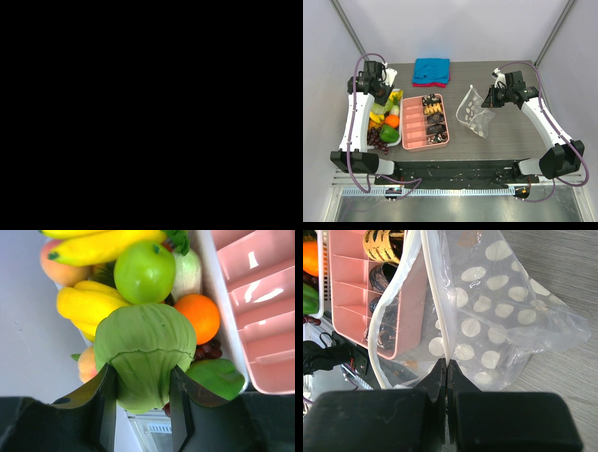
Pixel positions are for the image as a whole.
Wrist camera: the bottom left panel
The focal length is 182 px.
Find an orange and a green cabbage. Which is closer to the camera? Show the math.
Orange: at (198, 318), depth: about 24.7 cm
Green cabbage: at (145, 336), depth: about 12.4 cm
Compare the depths: 12.4 < 24.7
Closer: green cabbage
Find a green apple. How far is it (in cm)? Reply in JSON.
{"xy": [144, 271], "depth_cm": 20.7}
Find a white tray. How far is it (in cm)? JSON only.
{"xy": [221, 299], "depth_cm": 24.0}
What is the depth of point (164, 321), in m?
0.131
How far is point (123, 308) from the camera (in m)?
0.139
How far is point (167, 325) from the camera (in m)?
0.130
